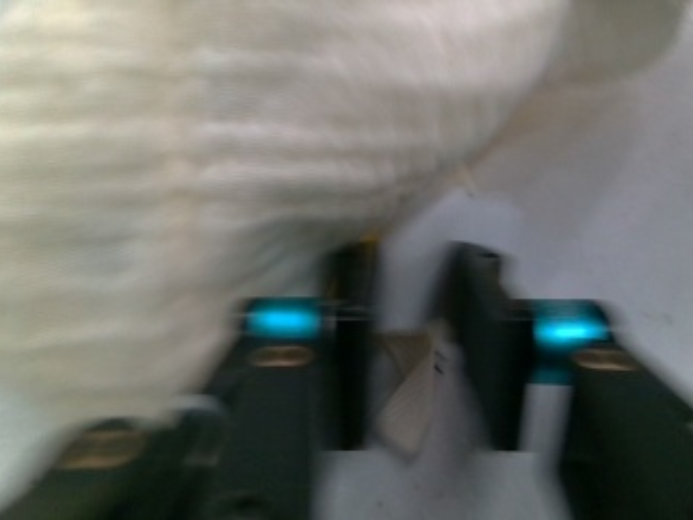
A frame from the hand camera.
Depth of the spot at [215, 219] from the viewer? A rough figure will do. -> 9 centimeters.
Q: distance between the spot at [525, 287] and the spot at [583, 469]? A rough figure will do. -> 7 centimeters.
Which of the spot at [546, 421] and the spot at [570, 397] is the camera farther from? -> The spot at [546, 421].
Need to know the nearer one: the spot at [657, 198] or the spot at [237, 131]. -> The spot at [237, 131].
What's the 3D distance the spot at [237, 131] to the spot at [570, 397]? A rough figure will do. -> 7 centimeters.
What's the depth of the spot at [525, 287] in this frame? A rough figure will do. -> 12 centimeters.
